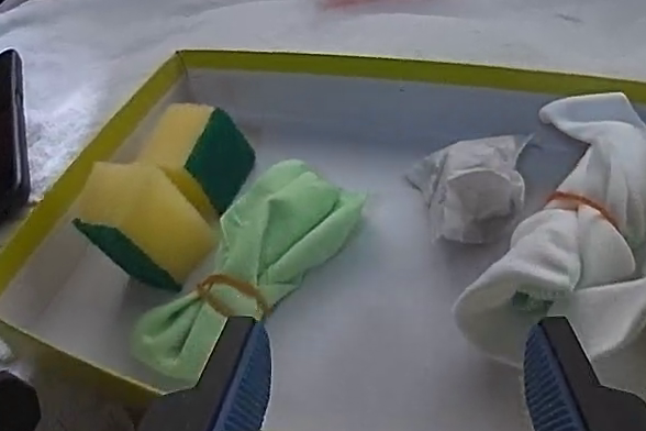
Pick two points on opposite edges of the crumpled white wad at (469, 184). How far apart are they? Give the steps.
Actual size: about 3.4 cm
Edges: (469, 140), (469, 244)
Size in the image = 244 - 140 = 104 px
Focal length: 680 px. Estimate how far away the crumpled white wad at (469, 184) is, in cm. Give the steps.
Distance from the camera = focal length * actual size / size in the image = 680 * 3.4 / 104 = 22.2 cm
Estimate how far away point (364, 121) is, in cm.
27.2
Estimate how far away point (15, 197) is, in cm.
28.0
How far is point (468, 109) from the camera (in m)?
0.25
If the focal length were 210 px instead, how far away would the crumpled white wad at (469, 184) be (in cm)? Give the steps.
Distance from the camera = focal length * actual size / size in the image = 210 * 3.4 / 104 = 6.9 cm
